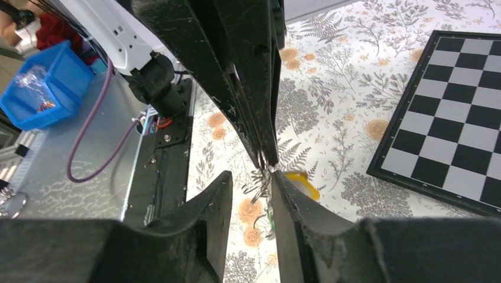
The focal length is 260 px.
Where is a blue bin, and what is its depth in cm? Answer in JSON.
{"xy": [67, 82], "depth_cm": 70.8}
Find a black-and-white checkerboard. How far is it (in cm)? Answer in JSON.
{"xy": [437, 157], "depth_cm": 33.0}
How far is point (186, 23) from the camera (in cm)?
10.5
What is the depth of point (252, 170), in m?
0.431
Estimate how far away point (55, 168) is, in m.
0.608
